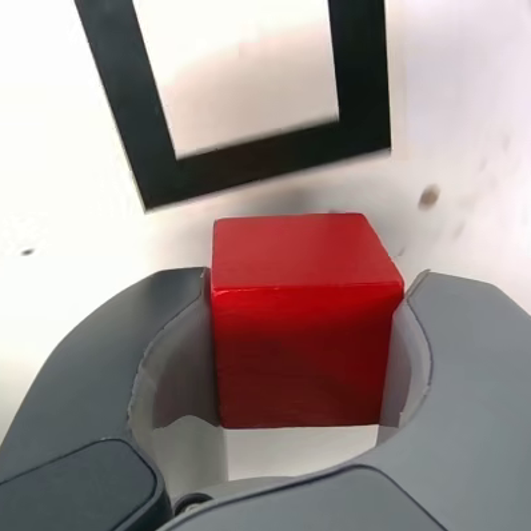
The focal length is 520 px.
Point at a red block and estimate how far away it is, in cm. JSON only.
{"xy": [322, 374], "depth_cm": 11.4}
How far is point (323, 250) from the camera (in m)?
0.119
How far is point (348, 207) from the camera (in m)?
0.208
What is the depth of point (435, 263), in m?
0.224
